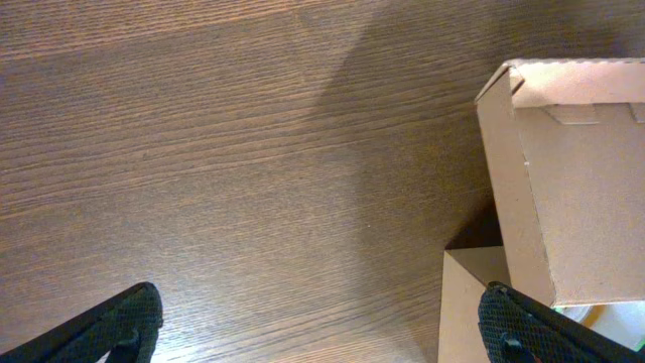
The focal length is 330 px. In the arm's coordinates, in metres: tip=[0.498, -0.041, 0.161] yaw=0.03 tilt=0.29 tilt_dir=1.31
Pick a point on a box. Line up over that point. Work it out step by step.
Box: at (560, 107)
Where the gripper would land: (303, 187)
Error right in the image ≈ 0.177 m
Error up in the image ≈ 0.064 m
Image right, in the arm's axes = (cos(yaw), sin(yaw)) = (cos(0.03), sin(0.03)) = (1.000, 0.030)
Image up, in the arm's axes = (-sin(yaw), cos(yaw)) = (-0.030, 1.000)
Move = error right × image right + error up × image up = 0.177 × (1.000, 0.030) + 0.064 × (-0.030, 1.000) = (0.175, 0.069) m
New position = tip + move = (0.498, -0.041) + (0.175, 0.069) = (0.673, 0.028) m
Distance to move = √(0.175² + 0.069²) = 0.188 m
Lined up already (within 0.02 m)? 0.188 ≥ 0.02, so no
